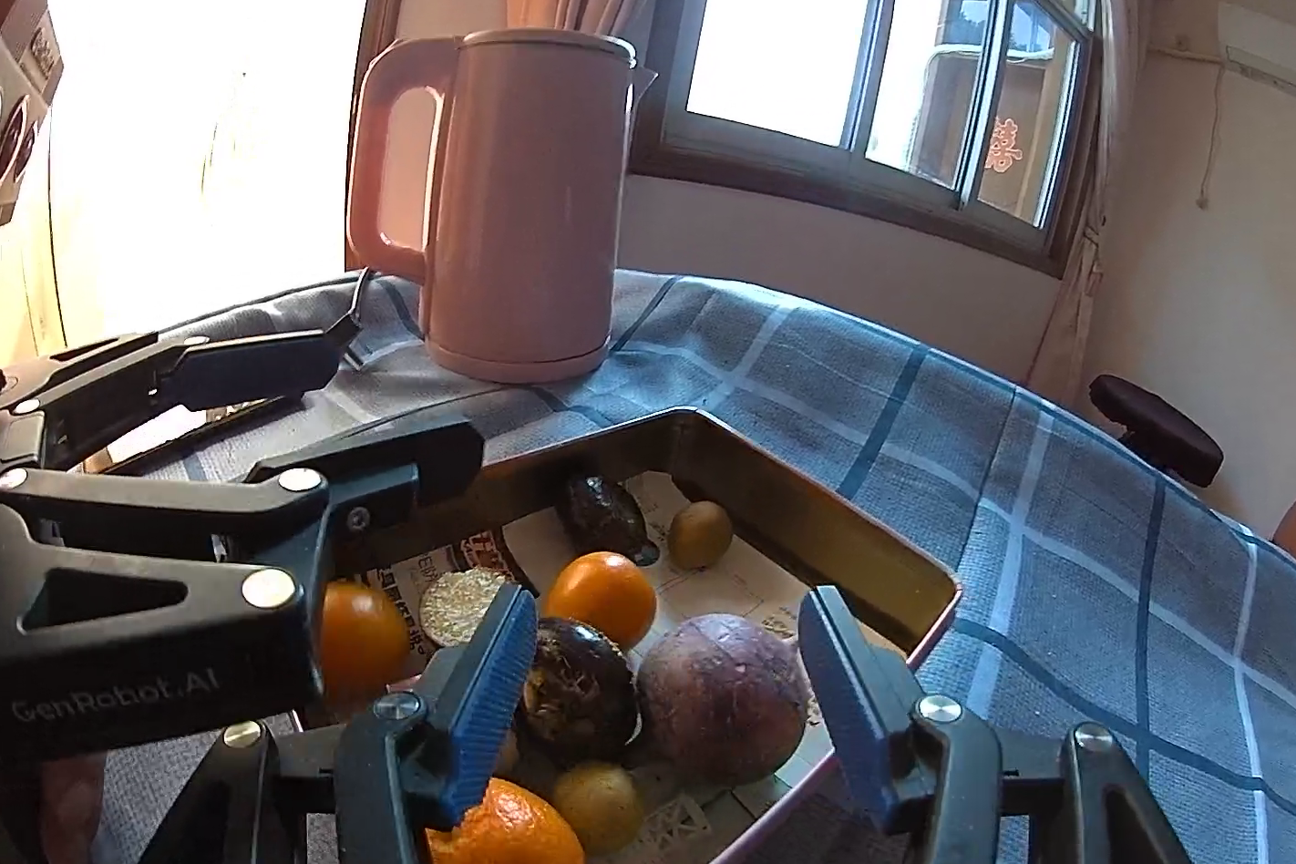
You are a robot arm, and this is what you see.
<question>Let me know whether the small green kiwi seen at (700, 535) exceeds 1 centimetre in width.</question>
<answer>yes</answer>
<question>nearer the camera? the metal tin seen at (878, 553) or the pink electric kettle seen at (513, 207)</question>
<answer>the metal tin</answer>
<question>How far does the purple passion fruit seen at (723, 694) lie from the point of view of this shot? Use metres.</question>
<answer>0.130 metres</answer>
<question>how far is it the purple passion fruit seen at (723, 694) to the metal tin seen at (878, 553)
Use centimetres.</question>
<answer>10.2 centimetres</answer>
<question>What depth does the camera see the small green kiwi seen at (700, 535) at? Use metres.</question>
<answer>0.222 metres</answer>
